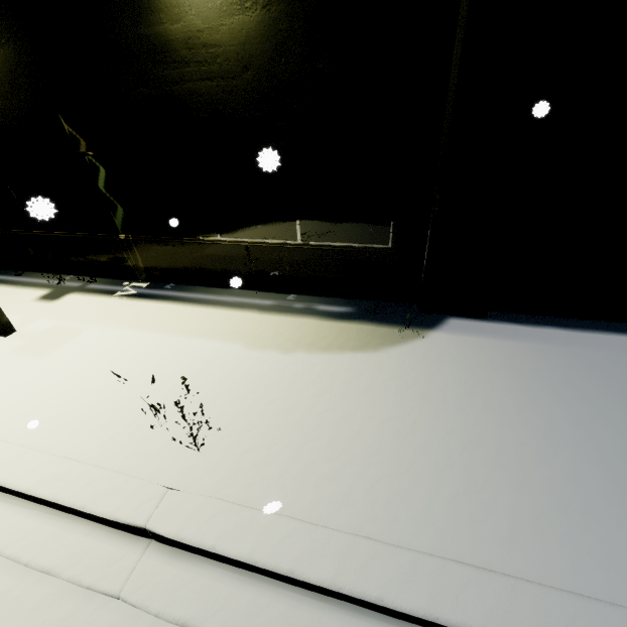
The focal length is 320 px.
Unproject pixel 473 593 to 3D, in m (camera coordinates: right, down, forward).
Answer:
(1.08, 1.89, 2.19)

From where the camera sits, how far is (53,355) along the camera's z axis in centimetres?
472

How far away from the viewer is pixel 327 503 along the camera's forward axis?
278cm

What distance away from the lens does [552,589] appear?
7.20ft

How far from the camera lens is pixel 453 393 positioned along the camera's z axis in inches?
145

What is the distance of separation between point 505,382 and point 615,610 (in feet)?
6.74

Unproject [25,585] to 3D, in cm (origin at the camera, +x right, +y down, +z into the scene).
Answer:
(-233, 220, 263)

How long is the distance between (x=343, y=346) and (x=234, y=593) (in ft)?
9.31

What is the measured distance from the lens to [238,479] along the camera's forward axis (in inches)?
118

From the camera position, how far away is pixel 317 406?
143 inches

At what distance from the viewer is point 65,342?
4.99m

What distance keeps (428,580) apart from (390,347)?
2.59 m

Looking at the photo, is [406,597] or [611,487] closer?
[406,597]

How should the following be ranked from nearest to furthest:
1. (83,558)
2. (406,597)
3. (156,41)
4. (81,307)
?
(406,597), (83,558), (156,41), (81,307)

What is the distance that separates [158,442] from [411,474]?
254 cm

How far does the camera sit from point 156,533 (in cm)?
269

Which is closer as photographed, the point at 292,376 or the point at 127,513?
the point at 127,513

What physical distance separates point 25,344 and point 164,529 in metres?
4.19

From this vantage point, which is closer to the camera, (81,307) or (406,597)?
(406,597)

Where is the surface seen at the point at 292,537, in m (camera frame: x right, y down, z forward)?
(-0.16, 1.75, 2.53)

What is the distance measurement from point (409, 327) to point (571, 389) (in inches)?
78.5

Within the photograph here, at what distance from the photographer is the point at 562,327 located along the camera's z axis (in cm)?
462

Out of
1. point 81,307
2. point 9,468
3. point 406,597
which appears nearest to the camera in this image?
point 406,597
